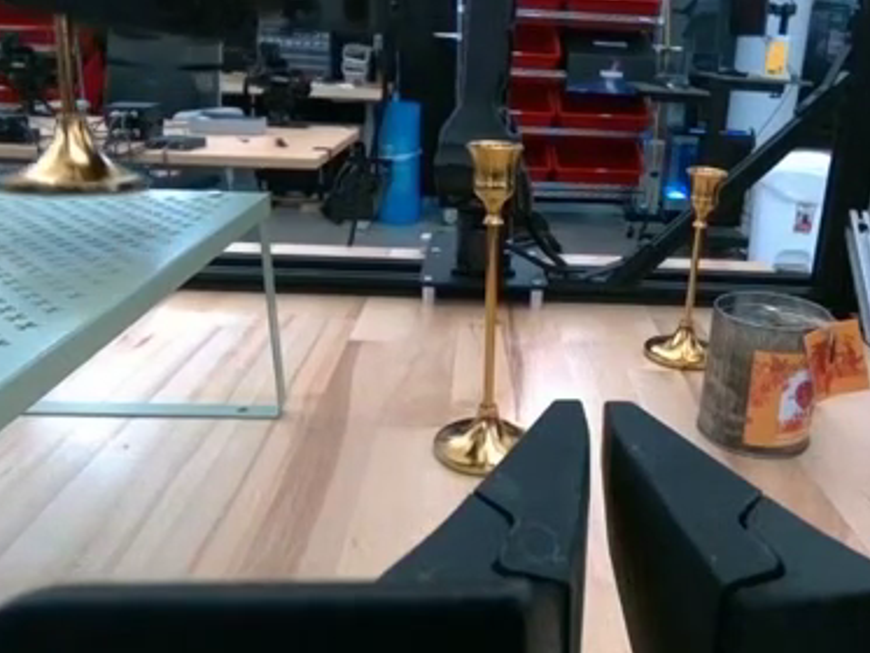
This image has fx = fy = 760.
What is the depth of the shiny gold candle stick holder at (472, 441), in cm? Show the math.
Real size: about 20.8 cm
Edges: (473, 475), (513, 143)
Size in pixels = sqrt((513 - 473)^2 + (475 - 143)^2) = 334 px
Depth = focal length * real size / size in pixels = 760 * 20.8 / 334 = 47.3 cm
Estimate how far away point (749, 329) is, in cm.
47.1
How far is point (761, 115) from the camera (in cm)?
355.3
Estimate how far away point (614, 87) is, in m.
3.240
